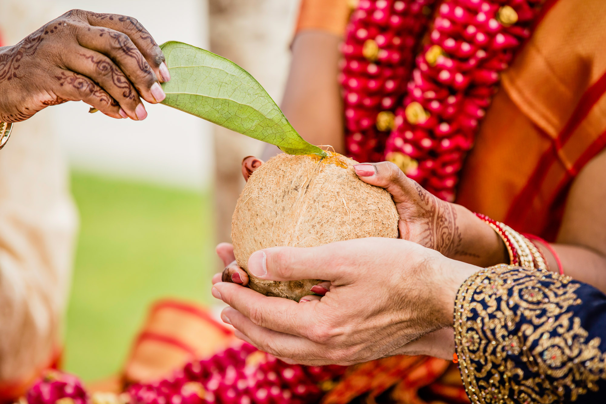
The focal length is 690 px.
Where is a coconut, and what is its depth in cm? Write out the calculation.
Pixel: (306, 212)
Opposite edges: (231, 235), (385, 190)
Size in pixels = sqrt((385 - 231)^2 + (235 - 190)^2) = 160 px
Real size ≈ 10.7 cm
Depth = focal length * real size / size in pixels = 690 * 10.7 / 160 = 46.1 cm
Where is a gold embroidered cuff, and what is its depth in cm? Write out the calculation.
Pixel: (524, 338)
Opposite edges: (458, 290), (597, 389)
Size in pixels = sqrt((597 - 458)^2 + (389 - 290)^2) = 171 px
Real size ≈ 10.2 cm
Depth = focal length * real size / size in pixels = 690 * 10.2 / 171 = 41.2 cm
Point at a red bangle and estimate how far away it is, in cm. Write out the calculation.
Pixel: (503, 236)
Opposite edges: (476, 212), (519, 262)
Size in pixels = sqrt((519 - 476)^2 + (262 - 212)^2) = 66 px
Real size ≈ 5.0 cm
Depth = focal length * real size / size in pixels = 690 * 5.0 / 66 = 52.3 cm
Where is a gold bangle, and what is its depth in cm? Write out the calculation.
Pixel: (520, 247)
Opposite edges: (502, 223), (532, 268)
Size in pixels = sqrt((532 - 502)^2 + (268 - 223)^2) = 54 px
Real size ≈ 4.1 cm
Depth = focal length * real size / size in pixels = 690 * 4.1 / 54 = 52.4 cm
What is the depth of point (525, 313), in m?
0.41
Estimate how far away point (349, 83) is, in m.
0.66
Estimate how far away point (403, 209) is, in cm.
48.5
